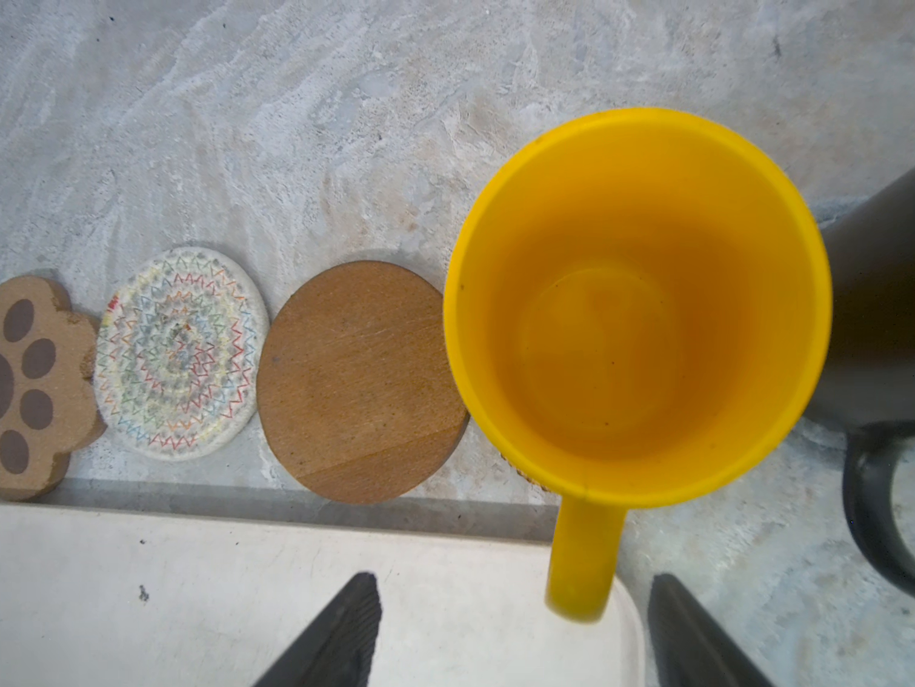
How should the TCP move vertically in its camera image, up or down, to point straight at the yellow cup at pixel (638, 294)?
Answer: up
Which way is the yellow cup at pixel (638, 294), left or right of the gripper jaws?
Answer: right
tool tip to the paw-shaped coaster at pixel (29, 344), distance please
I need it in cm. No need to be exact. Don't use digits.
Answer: thirty-one centimetres
